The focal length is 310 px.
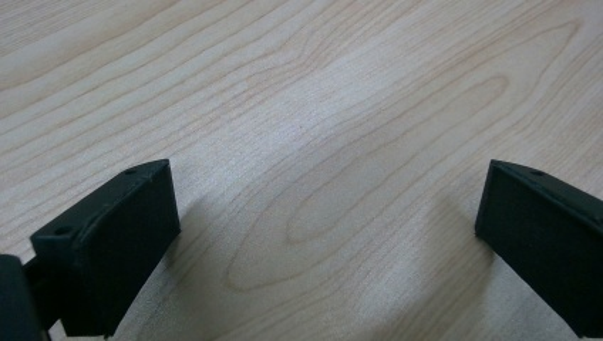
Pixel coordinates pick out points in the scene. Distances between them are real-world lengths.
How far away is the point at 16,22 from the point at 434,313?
0.646 feet

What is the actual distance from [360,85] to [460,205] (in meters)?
0.056

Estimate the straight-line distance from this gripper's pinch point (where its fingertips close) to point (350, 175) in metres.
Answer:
0.009

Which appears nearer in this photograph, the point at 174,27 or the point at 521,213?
the point at 521,213

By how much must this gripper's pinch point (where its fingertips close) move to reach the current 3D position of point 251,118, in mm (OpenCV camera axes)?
(-29, -21, 3)

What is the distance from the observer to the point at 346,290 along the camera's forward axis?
0.298 feet

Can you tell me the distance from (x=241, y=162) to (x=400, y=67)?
74 millimetres

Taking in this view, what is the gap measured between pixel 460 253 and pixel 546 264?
29 mm

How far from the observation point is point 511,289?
9.1cm

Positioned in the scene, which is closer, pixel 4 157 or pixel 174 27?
pixel 4 157

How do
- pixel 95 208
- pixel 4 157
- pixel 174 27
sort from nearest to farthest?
pixel 95 208 → pixel 4 157 → pixel 174 27

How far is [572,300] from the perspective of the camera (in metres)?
0.062

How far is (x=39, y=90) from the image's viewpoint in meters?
0.119

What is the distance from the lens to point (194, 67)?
0.123 meters

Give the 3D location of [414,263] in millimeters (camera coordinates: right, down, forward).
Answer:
(34, 28, 94)

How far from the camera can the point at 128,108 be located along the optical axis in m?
0.116

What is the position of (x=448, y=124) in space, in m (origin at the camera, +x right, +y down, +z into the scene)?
(0.054, -0.017, 0.114)

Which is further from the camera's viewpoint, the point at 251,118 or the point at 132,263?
the point at 251,118

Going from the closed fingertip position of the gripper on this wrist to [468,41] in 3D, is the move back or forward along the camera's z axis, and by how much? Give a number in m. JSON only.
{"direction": "forward", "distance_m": 0.018}

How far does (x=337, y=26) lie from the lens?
13.2 cm

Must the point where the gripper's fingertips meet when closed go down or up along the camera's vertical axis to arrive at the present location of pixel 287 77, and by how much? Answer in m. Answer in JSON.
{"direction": "up", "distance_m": 0.039}

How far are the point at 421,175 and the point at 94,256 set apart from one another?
94mm

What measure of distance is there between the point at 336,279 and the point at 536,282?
0.161 ft

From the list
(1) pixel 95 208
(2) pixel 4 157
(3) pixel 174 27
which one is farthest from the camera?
(3) pixel 174 27

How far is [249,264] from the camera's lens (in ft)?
0.307

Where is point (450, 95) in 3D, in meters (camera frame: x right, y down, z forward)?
(0.057, -0.029, 0.119)

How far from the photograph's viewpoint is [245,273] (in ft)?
0.304
